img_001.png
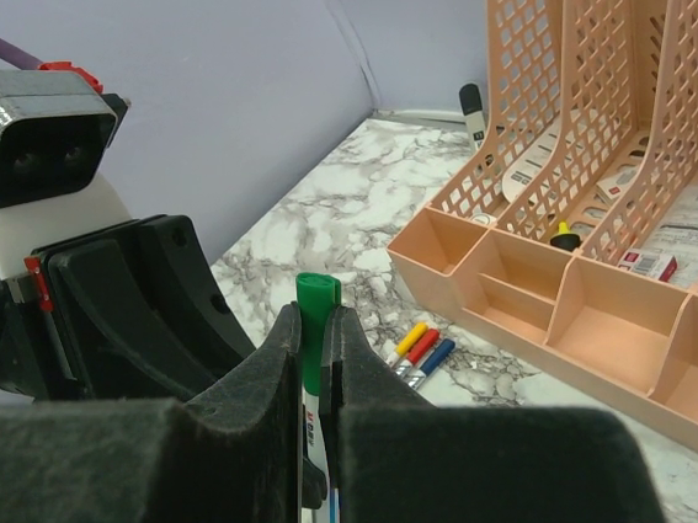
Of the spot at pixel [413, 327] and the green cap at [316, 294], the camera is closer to the green cap at [316, 294].
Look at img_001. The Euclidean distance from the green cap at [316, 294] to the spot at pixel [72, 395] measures 11.2cm.
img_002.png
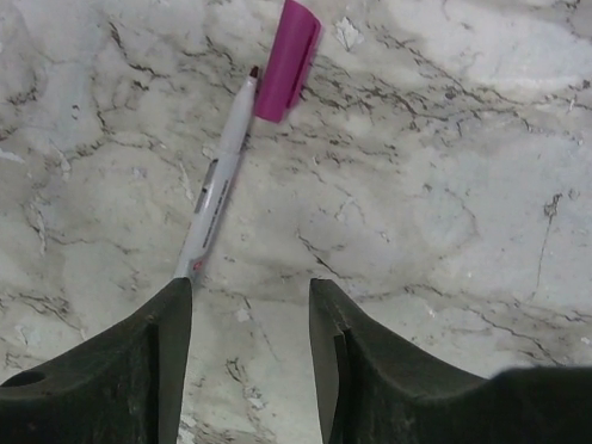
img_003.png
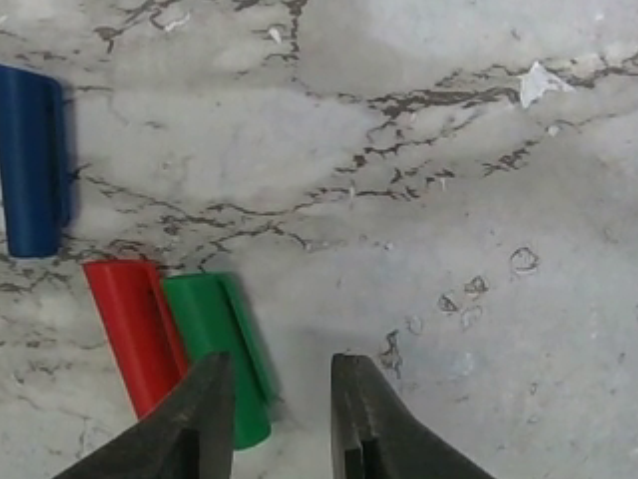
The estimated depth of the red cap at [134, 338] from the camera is 17.2cm.
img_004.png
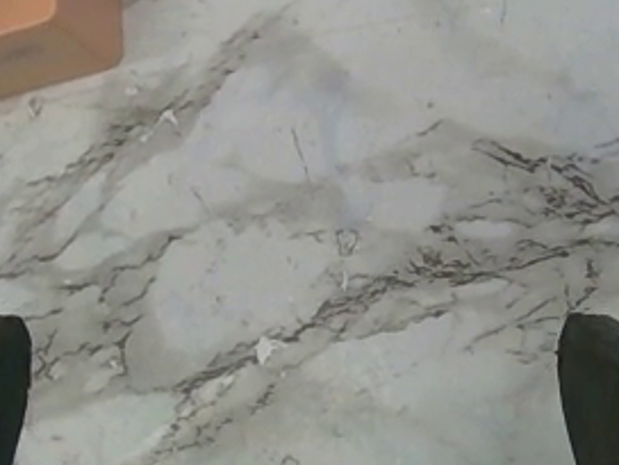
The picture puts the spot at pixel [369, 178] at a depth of 28.9cm.
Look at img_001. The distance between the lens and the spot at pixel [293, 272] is 65.8cm.
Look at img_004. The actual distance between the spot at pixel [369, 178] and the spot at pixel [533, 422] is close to 9.1cm.
